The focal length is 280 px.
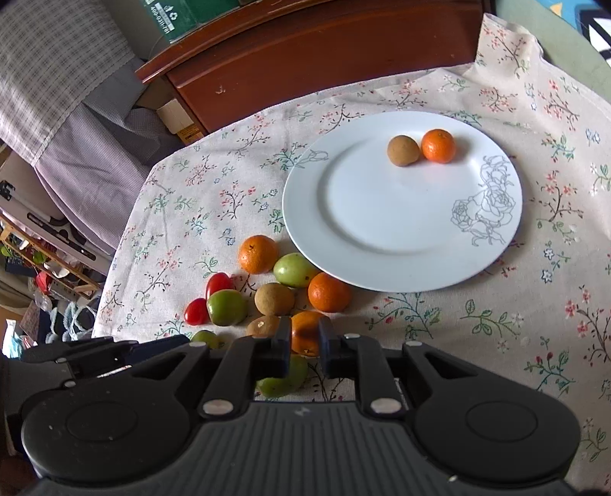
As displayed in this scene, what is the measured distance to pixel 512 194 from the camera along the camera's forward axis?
0.176 m

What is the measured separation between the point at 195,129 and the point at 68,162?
0.307m

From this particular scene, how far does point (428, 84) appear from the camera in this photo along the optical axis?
0.294 metres

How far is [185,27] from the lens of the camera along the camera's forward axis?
0.249m

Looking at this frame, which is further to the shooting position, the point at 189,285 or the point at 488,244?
the point at 189,285

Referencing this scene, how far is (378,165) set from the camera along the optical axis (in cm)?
24.9

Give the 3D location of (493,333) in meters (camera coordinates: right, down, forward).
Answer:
(0.121, 0.054, 0.148)

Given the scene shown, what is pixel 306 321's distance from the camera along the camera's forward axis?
0.478 feet

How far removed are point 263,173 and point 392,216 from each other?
0.159 metres

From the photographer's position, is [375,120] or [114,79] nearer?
[375,120]

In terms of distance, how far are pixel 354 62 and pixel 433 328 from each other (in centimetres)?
32.2

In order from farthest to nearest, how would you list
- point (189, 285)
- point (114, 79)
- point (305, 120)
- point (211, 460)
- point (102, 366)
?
point (114, 79) → point (305, 120) → point (189, 285) → point (102, 366) → point (211, 460)

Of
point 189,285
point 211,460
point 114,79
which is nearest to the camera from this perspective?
point 211,460

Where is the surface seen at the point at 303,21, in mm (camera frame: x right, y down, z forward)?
(-1, -267, 256)

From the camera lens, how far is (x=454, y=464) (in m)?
0.035

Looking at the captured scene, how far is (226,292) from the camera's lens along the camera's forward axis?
0.213 meters

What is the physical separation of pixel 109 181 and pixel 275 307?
564 mm

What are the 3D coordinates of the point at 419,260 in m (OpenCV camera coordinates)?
(0.077, 0.008, 0.183)

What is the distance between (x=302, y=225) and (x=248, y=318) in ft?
0.281

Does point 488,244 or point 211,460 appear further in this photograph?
point 488,244

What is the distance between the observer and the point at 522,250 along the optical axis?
16.2 centimetres

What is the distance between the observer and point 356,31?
0.265m

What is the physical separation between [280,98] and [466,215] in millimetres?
293
